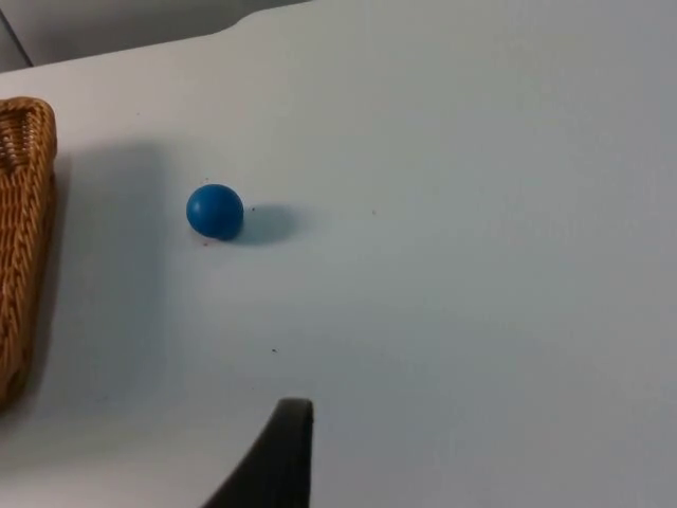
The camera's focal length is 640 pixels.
### How wide do my fingers need to spread to hold the ball (meters)? Roughly is fine. Answer in JSON.
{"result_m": 0.04}

### What depth would a depth sensor at the camera report for the ball (meters)? Roughly is fine. Answer in JSON.
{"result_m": 0.48}

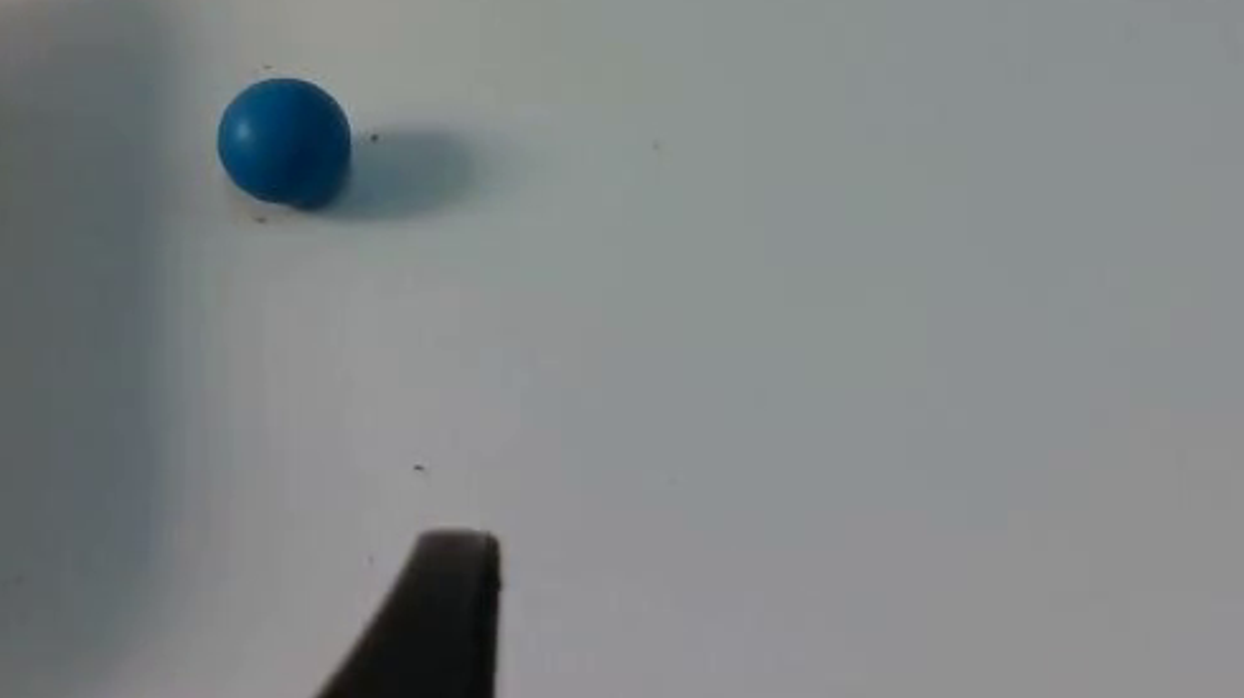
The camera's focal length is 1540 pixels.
### What depth would a depth sensor at the camera report for the ball (meters)? Roughly is fine. Answer in JSON.
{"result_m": 0.49}

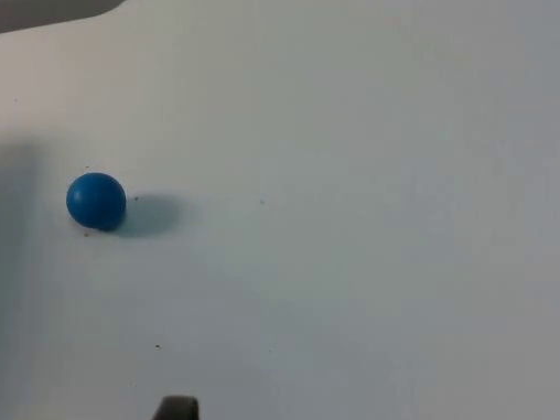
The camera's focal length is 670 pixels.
### What depth would a depth sensor at the camera report for the ball (meters)? Roughly is fine. Answer in JSON.
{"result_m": 0.48}

